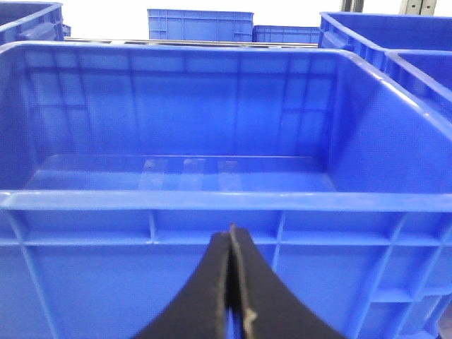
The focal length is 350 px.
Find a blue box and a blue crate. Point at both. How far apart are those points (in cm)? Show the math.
Blue box: pixel (24, 20), depth: about 54.7 cm
Blue crate: pixel (168, 24), depth: about 138.6 cm
Offset across the image: about 33.6 cm
Depth offset = 138.6 - 54.7 = 83.9 cm
Distance = sqrt(offset across the image^2 + depth offset^2) = sqrt(33.6^2 + 83.9^2) = 90.4 cm
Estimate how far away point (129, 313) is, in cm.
22.5
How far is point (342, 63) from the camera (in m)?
0.440
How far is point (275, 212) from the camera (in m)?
0.182
